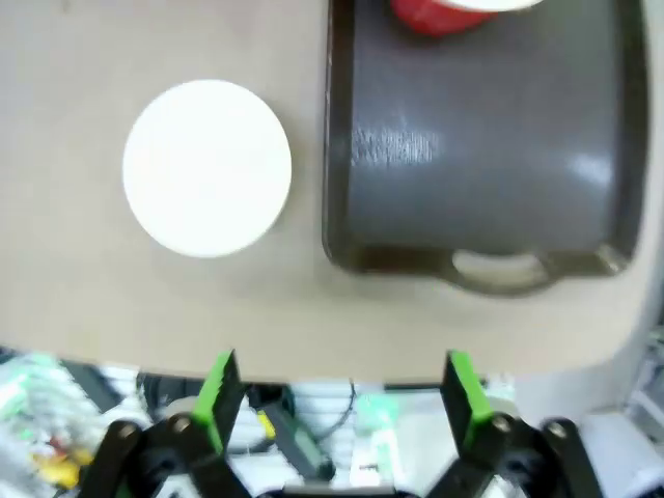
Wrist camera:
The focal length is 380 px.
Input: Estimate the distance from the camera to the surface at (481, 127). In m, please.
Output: 0.256 meters
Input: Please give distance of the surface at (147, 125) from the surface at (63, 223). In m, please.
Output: 0.152 meters
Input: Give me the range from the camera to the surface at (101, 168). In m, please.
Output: 0.264 meters
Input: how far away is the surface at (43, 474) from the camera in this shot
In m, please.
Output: 0.478 meters
